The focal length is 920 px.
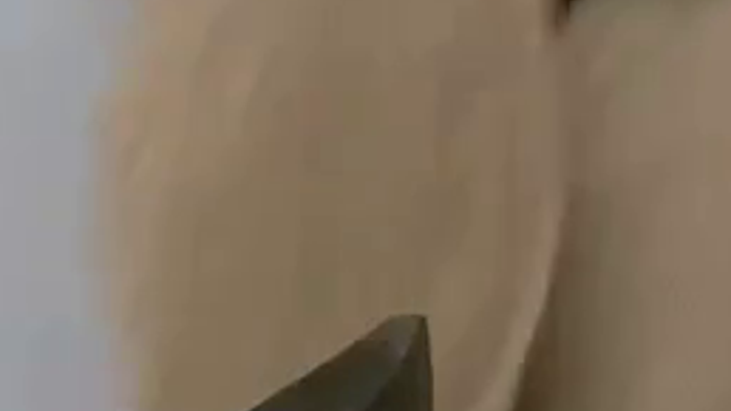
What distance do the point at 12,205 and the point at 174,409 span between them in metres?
0.110

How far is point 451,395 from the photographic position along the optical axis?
0.639ft

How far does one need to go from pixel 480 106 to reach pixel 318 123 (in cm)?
4.1

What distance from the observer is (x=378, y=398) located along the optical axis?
0.275ft

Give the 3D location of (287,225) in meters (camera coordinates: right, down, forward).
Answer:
(-0.018, 0.005, 0.229)

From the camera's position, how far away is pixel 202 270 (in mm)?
234

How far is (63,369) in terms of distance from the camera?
278mm

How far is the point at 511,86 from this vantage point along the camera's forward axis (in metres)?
0.214

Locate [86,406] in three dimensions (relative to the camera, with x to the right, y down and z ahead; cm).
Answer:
(-7.6, 5.6, 27.2)

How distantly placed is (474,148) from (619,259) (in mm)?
42

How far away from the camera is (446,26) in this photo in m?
0.222

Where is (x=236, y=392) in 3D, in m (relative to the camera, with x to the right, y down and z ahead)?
(-0.029, 0.044, 0.223)

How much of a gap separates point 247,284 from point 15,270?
0.099 m

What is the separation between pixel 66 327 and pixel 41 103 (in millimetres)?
79

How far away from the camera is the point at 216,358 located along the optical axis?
8.96 inches

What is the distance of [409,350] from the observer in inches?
3.77

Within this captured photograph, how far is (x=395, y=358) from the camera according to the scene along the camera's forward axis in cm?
9.2

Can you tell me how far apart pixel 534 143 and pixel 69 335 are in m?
0.152
